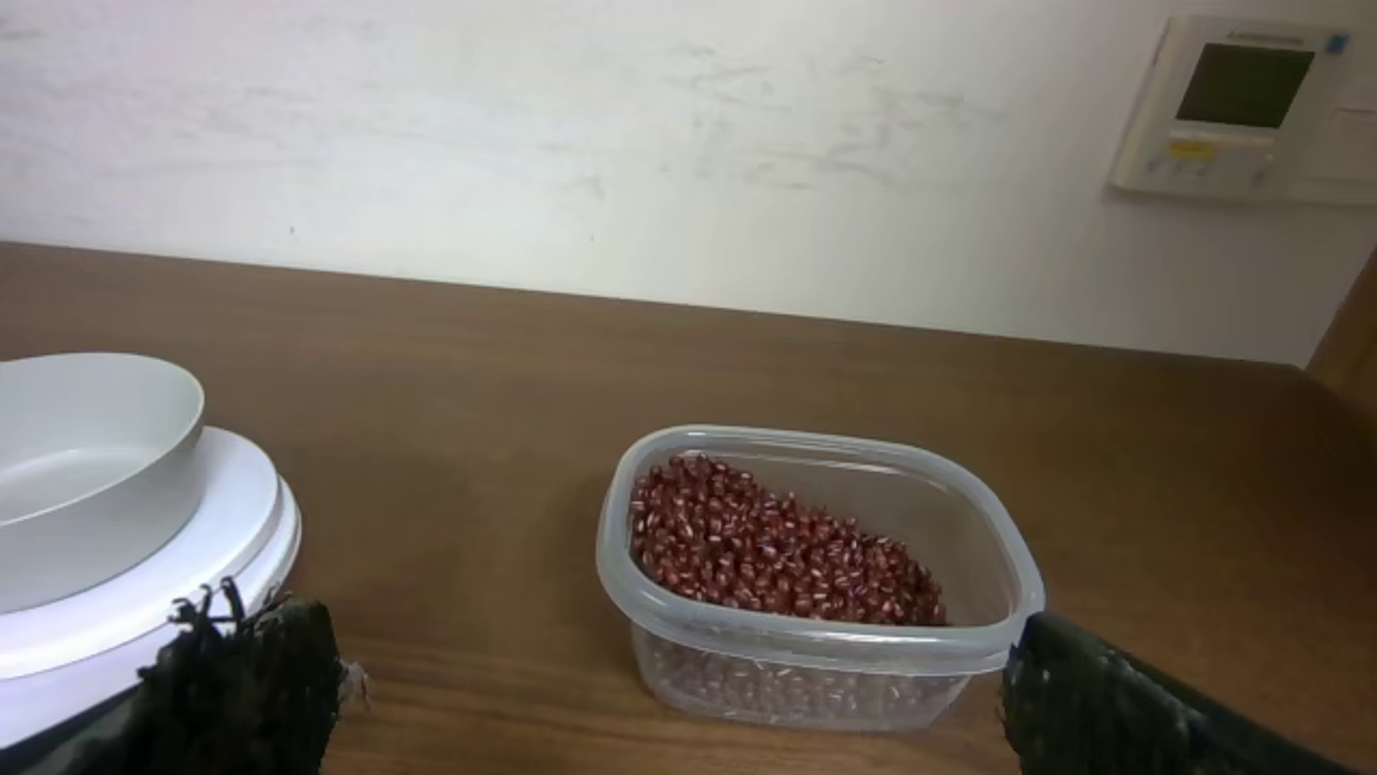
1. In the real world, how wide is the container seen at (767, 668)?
15.6 cm.
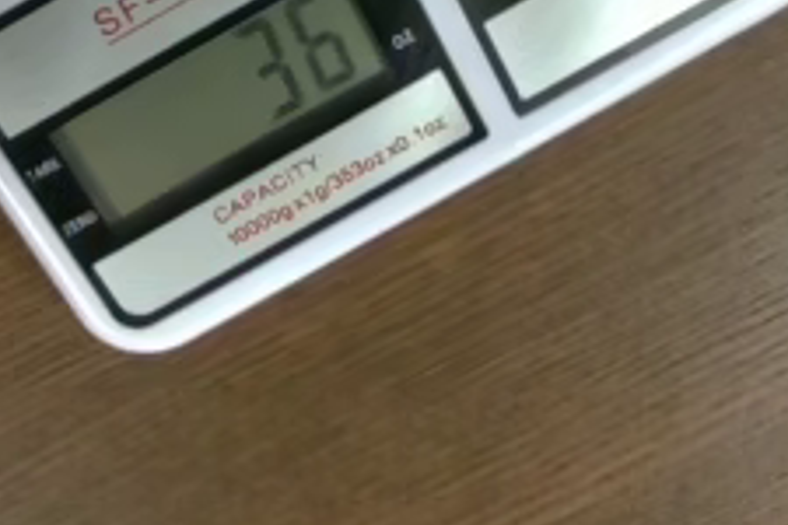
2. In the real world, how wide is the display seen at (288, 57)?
1.7 cm.
